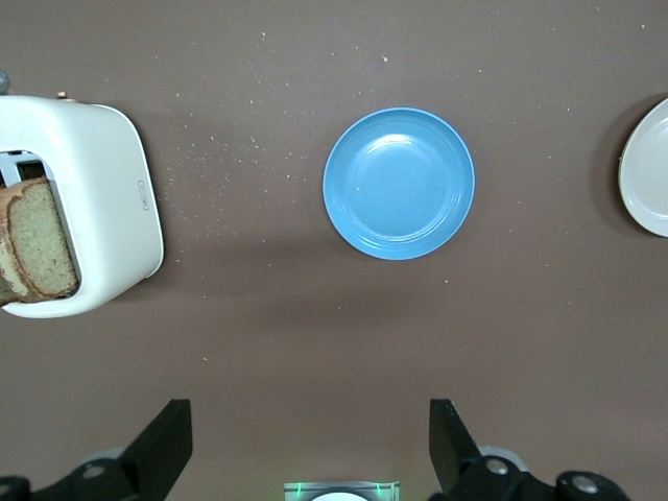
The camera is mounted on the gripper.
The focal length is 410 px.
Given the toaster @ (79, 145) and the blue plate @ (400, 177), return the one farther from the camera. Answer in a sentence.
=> The blue plate is further.
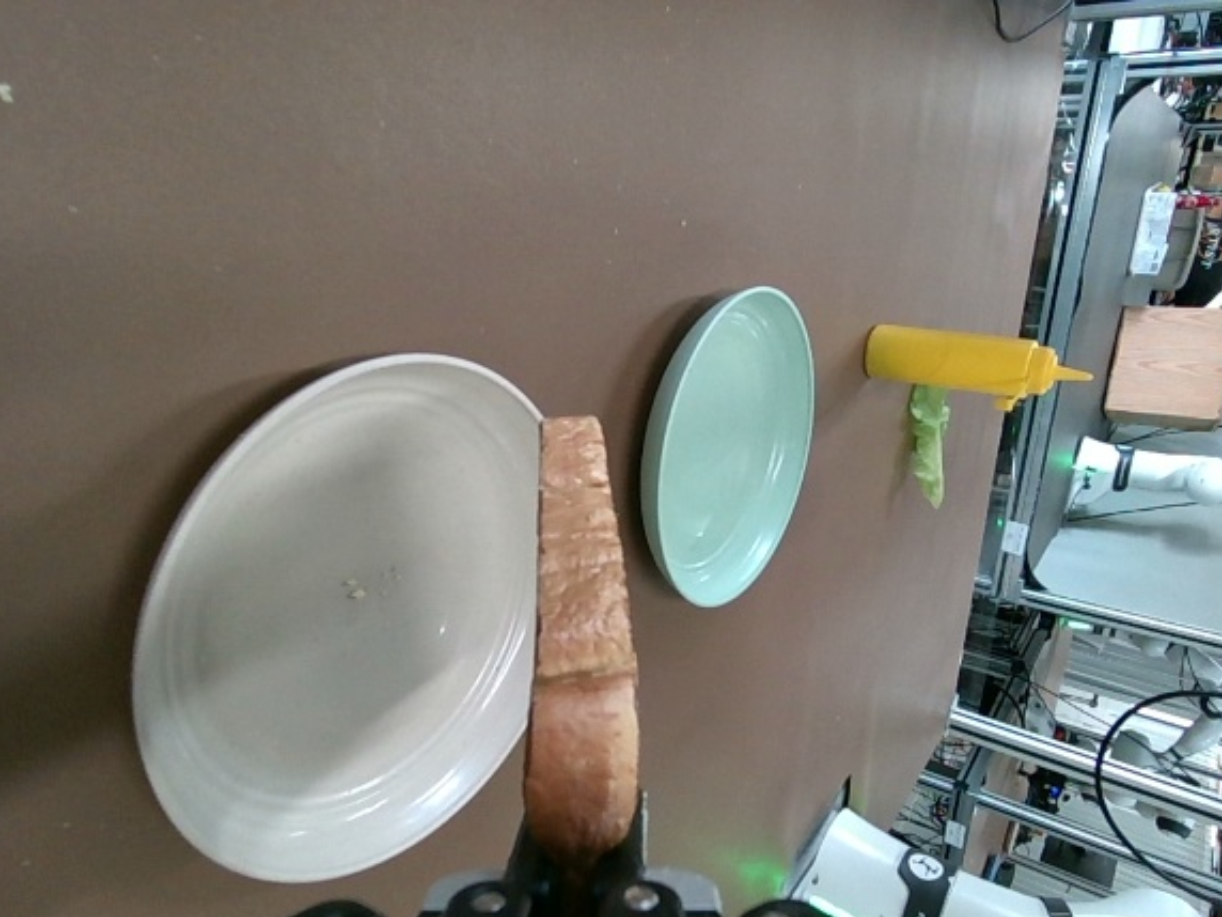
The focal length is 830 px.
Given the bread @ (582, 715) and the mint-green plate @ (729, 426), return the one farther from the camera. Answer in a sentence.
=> The mint-green plate is further.
